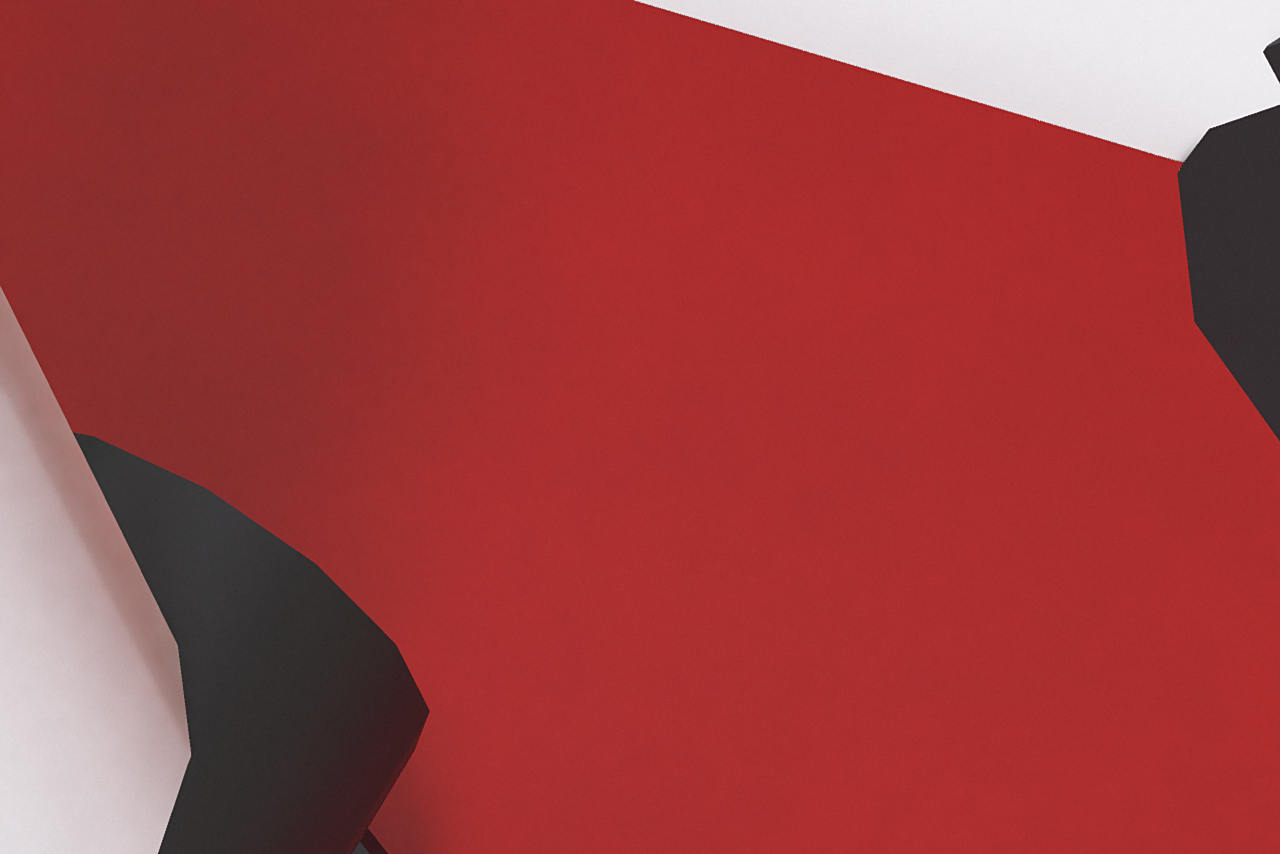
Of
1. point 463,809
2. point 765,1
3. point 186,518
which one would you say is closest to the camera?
point 765,1

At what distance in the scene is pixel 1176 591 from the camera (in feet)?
2.49

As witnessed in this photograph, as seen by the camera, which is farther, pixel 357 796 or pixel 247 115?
pixel 247 115

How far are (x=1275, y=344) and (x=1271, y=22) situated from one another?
4.9cm

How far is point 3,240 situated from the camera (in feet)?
2.66

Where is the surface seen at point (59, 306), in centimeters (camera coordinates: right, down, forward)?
(-14.8, -3.1, 80.2)

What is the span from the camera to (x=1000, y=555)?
2.509ft

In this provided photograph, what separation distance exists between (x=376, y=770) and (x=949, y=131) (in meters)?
0.31

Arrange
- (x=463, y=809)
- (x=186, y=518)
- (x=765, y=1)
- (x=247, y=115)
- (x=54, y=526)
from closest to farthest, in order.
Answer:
(x=765, y=1)
(x=54, y=526)
(x=186, y=518)
(x=463, y=809)
(x=247, y=115)

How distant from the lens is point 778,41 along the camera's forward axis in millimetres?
306

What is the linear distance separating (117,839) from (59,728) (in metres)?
0.04

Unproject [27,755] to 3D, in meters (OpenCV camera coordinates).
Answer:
(-0.097, 0.052, 0.500)

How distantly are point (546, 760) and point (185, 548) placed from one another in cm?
19.3

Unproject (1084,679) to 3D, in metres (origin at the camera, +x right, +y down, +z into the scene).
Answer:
(0.105, 0.060, 0.748)

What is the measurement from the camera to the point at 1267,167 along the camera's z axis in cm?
30.4

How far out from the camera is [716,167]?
2.700 feet

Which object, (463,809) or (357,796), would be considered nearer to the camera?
(357,796)

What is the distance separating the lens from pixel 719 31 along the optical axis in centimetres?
84.5

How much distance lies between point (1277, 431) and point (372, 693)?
10.75 inches

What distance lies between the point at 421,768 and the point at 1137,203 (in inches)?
9.47

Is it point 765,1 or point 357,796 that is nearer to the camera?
point 765,1

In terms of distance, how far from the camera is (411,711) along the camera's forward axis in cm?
59.6

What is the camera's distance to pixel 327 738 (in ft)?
1.88
